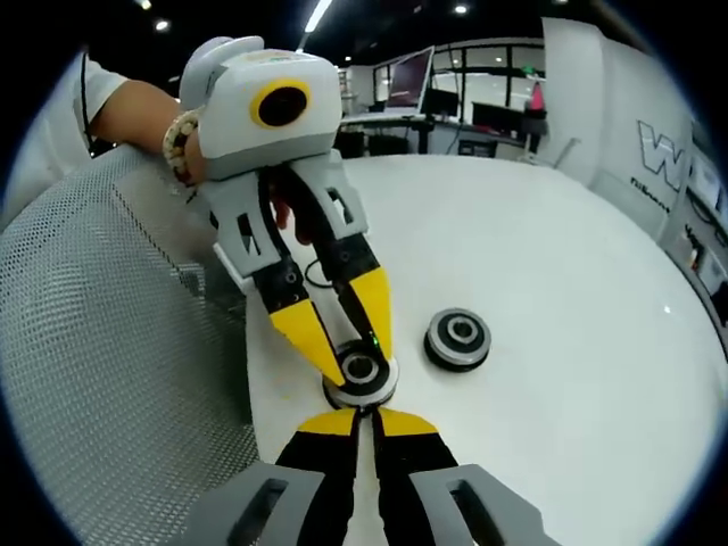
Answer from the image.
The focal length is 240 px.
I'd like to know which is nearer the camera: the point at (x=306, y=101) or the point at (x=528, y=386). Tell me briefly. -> The point at (x=306, y=101) is closer to the camera.
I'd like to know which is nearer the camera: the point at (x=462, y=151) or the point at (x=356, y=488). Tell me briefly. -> The point at (x=356, y=488) is closer to the camera.
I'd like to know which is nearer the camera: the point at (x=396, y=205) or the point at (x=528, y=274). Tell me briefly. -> The point at (x=528, y=274) is closer to the camera.
